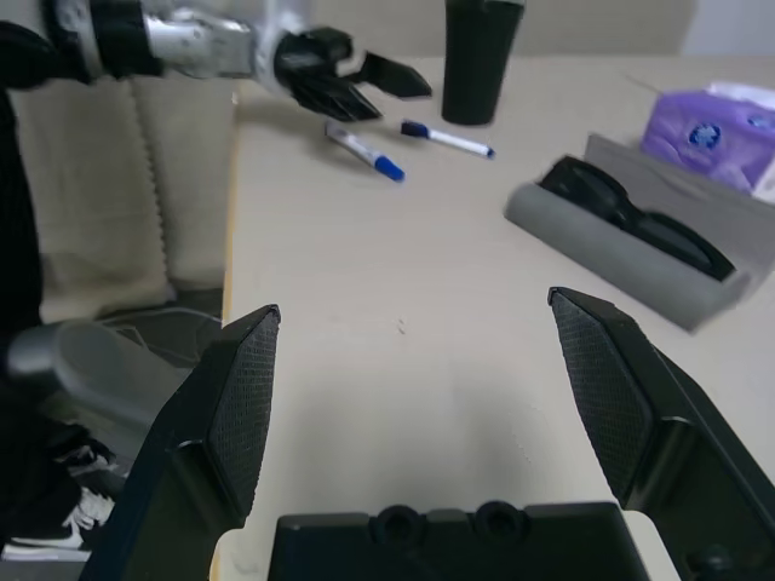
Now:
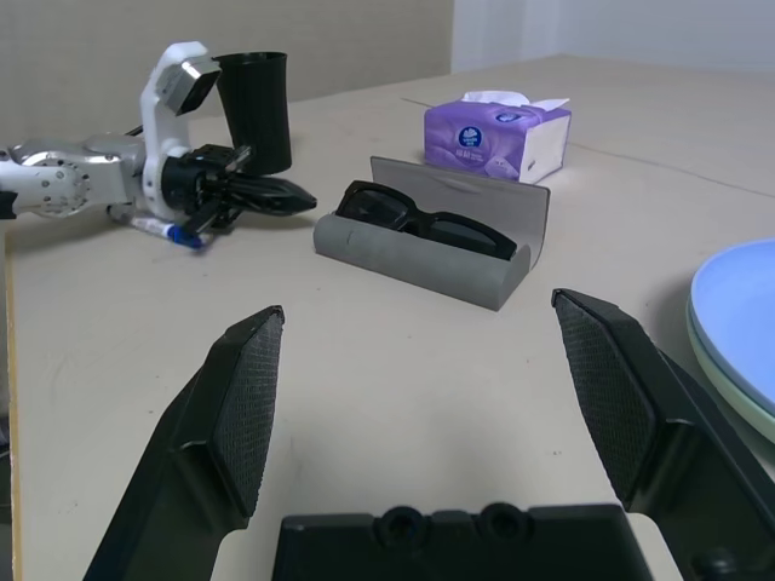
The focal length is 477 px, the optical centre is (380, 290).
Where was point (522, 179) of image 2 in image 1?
[758, 196]
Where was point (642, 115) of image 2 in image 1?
out of view
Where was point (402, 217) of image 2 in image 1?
[608, 205]
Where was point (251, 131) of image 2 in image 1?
[463, 78]
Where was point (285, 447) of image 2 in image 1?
[445, 392]
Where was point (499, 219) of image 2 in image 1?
[719, 235]
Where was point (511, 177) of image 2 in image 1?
[742, 190]
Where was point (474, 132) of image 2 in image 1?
[712, 131]
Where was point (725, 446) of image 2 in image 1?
on the gripper
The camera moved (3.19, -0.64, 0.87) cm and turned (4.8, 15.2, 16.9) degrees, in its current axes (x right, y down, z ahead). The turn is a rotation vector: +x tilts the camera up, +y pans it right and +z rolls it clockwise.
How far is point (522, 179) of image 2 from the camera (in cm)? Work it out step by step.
Same point in image 1: (758, 196)
Lens distortion: small
Without the rotation = (758, 196) rotated by (-4.8, -15.2, -16.9) degrees = (552, 175)
Parallax in x = 552 − 522 = 30 px
Pixels from centre = 552 − 380 = 172 px
Depth = (focal length × move right − pixels from centre × move ahead) / parallax = (477 × 3.19 − 172 × 0.87) / 30 = (1521.63 − 149.64) / 30 = 1371.99 / 30 = 45.7 cm
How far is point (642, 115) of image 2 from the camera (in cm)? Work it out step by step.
Same point in image 1: out of view, so can't triangulate
Depth by eye ≈ 66.5 cm
